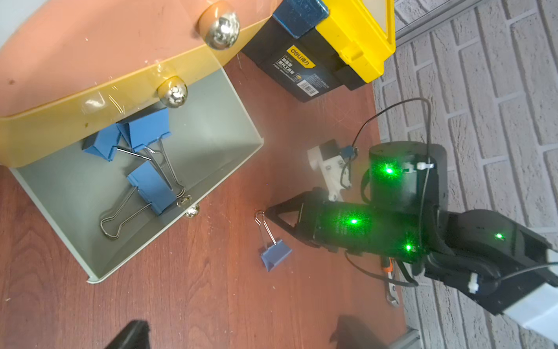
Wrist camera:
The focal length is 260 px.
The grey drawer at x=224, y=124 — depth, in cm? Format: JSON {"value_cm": 31.9}
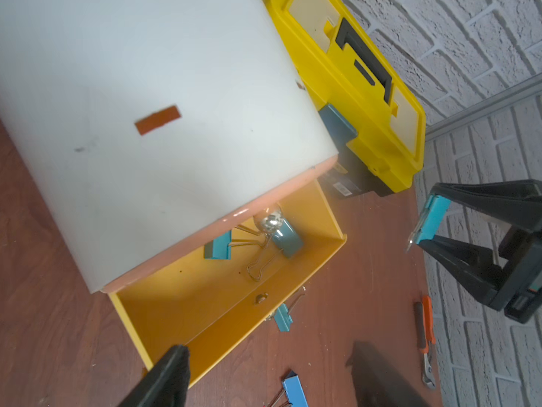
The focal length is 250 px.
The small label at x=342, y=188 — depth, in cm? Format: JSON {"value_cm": 51.7}
